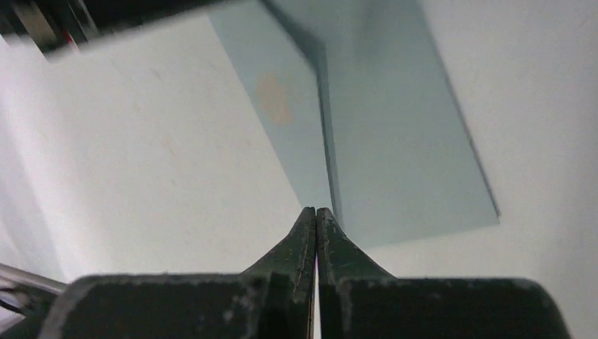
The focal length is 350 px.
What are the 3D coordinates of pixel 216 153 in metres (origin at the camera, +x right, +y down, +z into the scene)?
(-0.057, -0.011, 0.246)

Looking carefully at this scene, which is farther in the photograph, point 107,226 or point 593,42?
point 107,226

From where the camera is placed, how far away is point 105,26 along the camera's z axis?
0.455ft

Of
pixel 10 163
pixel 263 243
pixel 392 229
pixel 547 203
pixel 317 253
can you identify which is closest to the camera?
pixel 317 253

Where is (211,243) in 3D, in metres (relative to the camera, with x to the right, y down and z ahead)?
(-0.071, 0.060, 0.287)

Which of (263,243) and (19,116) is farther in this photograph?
(19,116)

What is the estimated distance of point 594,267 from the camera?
159 millimetres

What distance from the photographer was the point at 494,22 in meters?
0.143

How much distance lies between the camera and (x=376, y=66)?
0.173 m

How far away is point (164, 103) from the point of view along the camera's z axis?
25.1 cm

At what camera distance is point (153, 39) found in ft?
0.765

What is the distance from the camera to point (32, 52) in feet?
0.984

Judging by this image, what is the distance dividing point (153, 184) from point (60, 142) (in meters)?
0.117

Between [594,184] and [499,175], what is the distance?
3.8cm

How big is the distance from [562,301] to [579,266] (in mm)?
23

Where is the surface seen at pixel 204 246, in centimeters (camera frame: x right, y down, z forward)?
(-7.8, 6.4, 29.2)

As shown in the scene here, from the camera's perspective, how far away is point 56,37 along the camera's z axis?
134 millimetres

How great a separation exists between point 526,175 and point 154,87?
0.236 meters

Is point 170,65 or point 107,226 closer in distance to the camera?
point 170,65

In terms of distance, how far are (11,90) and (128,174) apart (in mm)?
149

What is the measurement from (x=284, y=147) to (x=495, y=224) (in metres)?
0.127

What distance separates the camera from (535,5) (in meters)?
0.135

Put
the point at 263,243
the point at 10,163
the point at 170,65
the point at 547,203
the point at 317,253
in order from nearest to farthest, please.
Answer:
the point at 317,253 → the point at 547,203 → the point at 170,65 → the point at 263,243 → the point at 10,163
